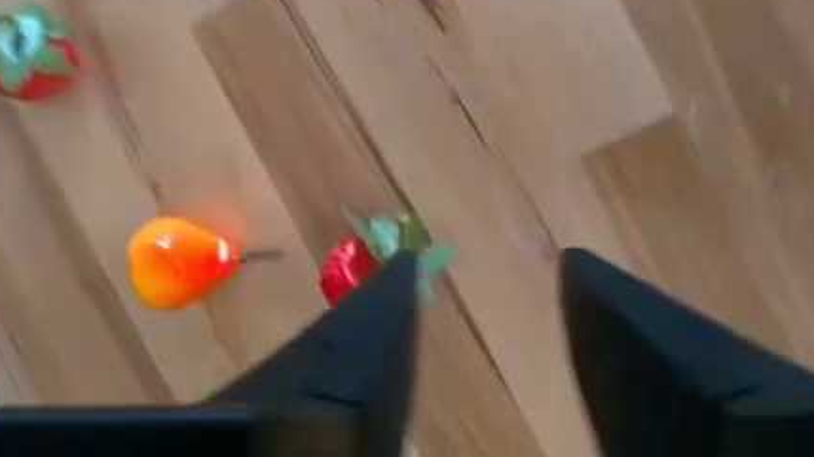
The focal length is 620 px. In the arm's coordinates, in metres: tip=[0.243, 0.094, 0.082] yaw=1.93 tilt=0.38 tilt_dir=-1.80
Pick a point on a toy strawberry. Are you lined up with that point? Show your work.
Toy strawberry: pixel (25, 63)
Spot straight below the gripper: (563, 185)
Gap right in the image ≈ -0.173 m
Gap up in the image ≈ 0.037 m
Image right, in the arm's axes = (cos(yaw), sin(yaw)) = (cos(1.93), sin(1.93)) = (-0.352, 0.936)
Image up, in the arm's axes = (-sin(yaw), cos(yaw)) = (-0.936, -0.352)
Move = gap right × image right + gap up × image up = -0.173 × (-0.352, 0.936) + 0.037 × (-0.936, -0.352) = (0.026, -0.175) m
Target = tip + move = (0.243, 0.094) + (0.026, -0.175) = (0.269, -0.081) m
Length of the move = √(0.026² + (-0.175)²) = 0.177 m
Lined up (within 0.02 m)? 0.177 ≥ 0.02, so no
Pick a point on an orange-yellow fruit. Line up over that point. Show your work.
Orange-yellow fruit: pixel (183, 258)
Spot straight below the gripper: (563, 185)
Gap right in the image ≈ -0.122 m
Gap up in the image ≈ -0.028 m
Image right, in the arm's axes = (cos(yaw), sin(yaw)) = (cos(1.93), sin(1.93)) = (-0.352, 0.936)
Image up, in the arm's axes = (-sin(yaw), cos(yaw)) = (-0.936, -0.352)
Move = gap right × image right + gap up × image up = -0.122 × (-0.352, 0.936) + (-0.028) × (-0.936, -0.352) = (0.069, -0.104) m
Target = tip + move = (0.243, 0.094) + (0.069, -0.104) = (0.312, -0.010) m
Length of the move = √(0.069² + (-0.104)²) = 0.125 m
Lined up already (within 0.02 m)? 0.125 ≥ 0.02, so no
